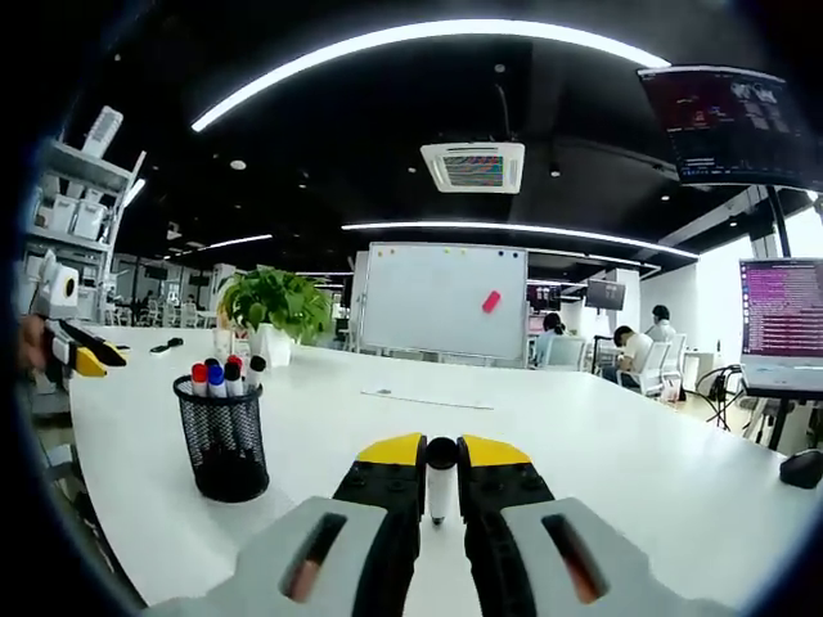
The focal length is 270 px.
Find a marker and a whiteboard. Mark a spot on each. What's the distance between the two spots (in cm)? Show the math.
Marker: pixel (259, 365), depth: about 18.7 cm
Whiteboard: pixel (427, 289), depth: about 146.6 cm
Gap in the image plane: about 21.1 cm
Depth gap = 146.6 - 18.7 = 127.9 cm
Total distance = sqrt(gap in the image plane^2 + depth gap^2) = sqrt(21.1^2 + 127.9^2) = 129.6 cm
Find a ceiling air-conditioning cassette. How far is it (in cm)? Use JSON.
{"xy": [461, 167], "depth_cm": 243.4}
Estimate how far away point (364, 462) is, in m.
0.079
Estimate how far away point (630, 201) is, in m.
2.774
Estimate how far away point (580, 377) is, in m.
0.894
